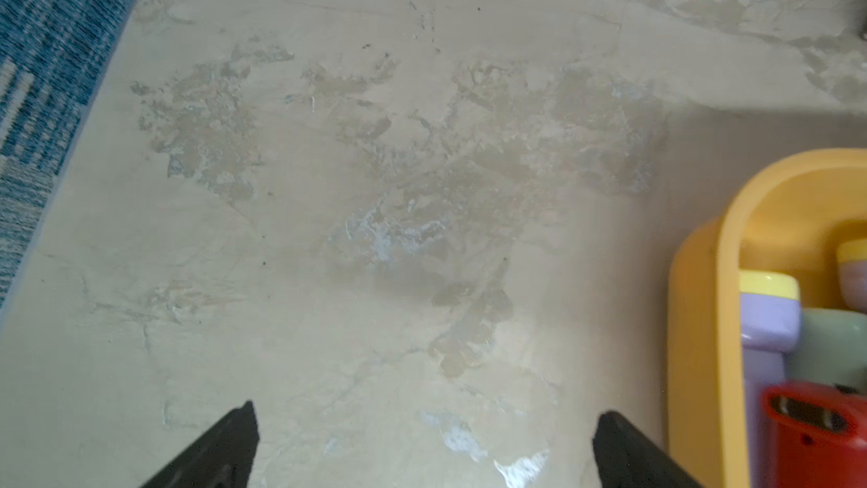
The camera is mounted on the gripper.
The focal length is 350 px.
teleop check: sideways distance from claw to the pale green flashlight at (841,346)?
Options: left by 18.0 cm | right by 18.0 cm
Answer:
right by 18.0 cm
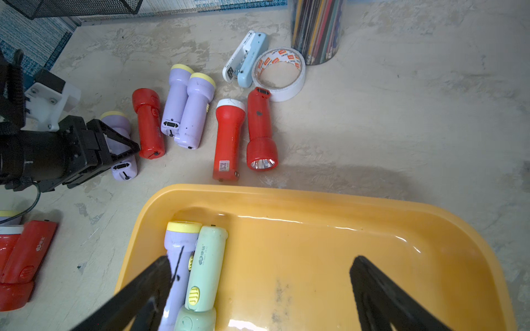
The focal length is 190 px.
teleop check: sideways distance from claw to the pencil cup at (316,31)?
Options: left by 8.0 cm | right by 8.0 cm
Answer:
right by 8.0 cm
